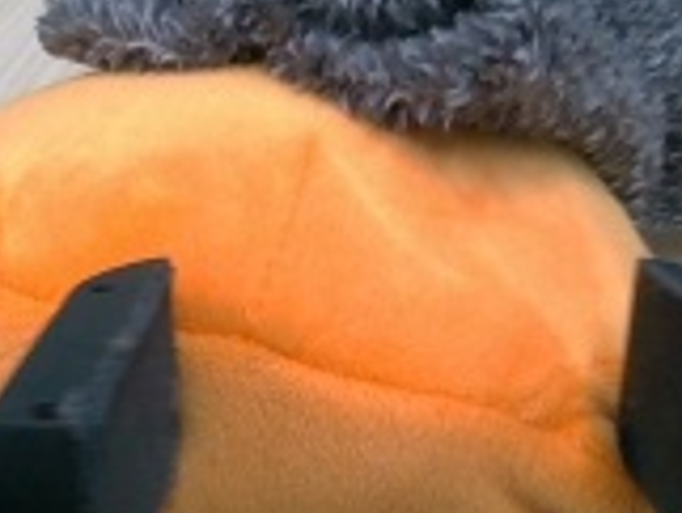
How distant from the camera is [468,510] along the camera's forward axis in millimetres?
91

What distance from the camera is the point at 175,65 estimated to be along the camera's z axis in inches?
5.29

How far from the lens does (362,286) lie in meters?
0.096

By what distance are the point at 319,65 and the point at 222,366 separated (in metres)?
0.050

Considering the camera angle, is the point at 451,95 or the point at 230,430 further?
the point at 451,95

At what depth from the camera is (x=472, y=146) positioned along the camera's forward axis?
131 mm

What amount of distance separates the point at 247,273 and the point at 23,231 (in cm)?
2.6

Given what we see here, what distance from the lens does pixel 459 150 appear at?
0.130 metres

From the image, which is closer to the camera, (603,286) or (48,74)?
(603,286)

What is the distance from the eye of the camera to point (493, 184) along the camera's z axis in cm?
12.5

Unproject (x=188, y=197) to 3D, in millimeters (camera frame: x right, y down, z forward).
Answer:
(-17, -6, 101)

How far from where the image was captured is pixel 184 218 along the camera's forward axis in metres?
0.100

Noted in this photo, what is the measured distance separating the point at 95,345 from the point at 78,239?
0.026 meters

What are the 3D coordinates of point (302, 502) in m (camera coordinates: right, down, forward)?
(-0.004, 0.025, 0.091)

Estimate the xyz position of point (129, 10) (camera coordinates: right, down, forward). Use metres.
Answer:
(-0.031, -0.036, 0.136)

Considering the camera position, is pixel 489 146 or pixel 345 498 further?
pixel 489 146

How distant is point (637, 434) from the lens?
94mm

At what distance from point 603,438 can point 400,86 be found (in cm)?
5.5

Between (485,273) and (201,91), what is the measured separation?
0.051 meters

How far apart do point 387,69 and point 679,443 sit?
0.211ft

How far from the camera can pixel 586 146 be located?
13.9 cm

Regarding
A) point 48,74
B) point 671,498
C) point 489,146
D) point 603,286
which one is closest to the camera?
point 671,498

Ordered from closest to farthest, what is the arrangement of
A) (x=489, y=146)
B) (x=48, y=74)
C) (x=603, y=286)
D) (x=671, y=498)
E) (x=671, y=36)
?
(x=671, y=498)
(x=603, y=286)
(x=489, y=146)
(x=671, y=36)
(x=48, y=74)
